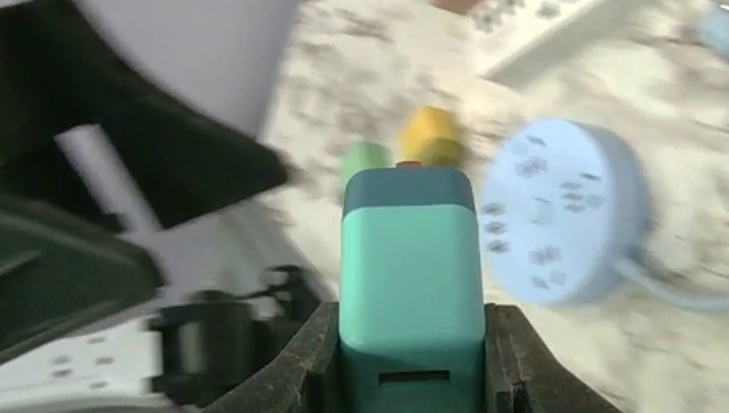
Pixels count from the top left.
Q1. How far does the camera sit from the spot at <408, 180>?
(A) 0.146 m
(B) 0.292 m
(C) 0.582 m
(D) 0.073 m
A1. A

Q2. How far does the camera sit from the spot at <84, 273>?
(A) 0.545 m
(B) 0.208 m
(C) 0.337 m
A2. B

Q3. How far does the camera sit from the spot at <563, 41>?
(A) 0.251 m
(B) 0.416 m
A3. B

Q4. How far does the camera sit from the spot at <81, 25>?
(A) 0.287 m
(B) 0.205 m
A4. A

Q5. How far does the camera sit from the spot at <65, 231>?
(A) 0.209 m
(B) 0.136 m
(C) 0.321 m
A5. A

